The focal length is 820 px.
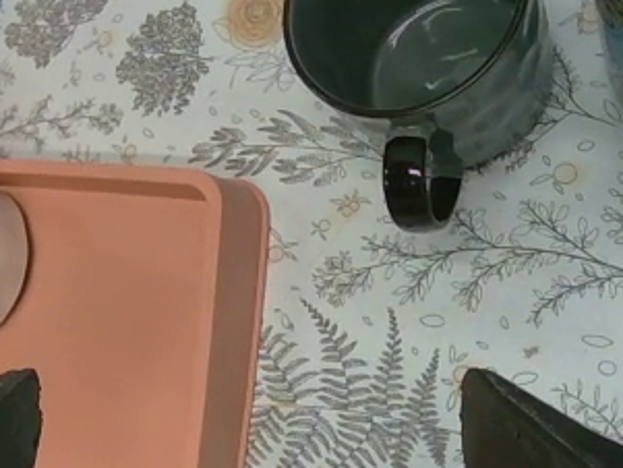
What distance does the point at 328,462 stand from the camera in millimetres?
359

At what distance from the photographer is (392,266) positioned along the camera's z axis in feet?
1.20

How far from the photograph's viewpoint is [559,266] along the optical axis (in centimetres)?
33.8

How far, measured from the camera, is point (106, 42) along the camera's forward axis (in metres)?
0.46

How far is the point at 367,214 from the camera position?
0.38m

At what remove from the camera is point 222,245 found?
0.36 meters

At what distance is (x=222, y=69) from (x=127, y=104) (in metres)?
0.06

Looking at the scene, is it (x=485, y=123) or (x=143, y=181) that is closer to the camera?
(x=485, y=123)

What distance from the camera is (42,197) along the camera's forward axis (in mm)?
434

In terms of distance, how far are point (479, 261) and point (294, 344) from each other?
92mm

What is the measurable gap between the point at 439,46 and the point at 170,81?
0.15 m

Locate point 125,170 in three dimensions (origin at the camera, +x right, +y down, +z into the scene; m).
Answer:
(-0.090, -0.030, 0.389)

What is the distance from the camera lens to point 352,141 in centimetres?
38.6

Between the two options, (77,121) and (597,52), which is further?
(77,121)

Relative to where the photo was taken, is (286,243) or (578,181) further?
(286,243)

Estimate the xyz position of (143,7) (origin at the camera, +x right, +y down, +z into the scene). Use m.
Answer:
(-0.093, -0.125, 0.452)

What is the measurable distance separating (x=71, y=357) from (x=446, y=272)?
0.637ft

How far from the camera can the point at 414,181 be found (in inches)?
11.28

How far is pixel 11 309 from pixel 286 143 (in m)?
0.17

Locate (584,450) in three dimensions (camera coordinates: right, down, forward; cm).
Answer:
(3.4, 2.7, 10.3)

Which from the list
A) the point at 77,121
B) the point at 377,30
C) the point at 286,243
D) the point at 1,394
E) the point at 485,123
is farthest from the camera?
the point at 77,121

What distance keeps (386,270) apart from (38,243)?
0.627ft

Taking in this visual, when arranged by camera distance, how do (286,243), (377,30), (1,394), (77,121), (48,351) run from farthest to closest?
(77,121), (48,351), (286,243), (377,30), (1,394)
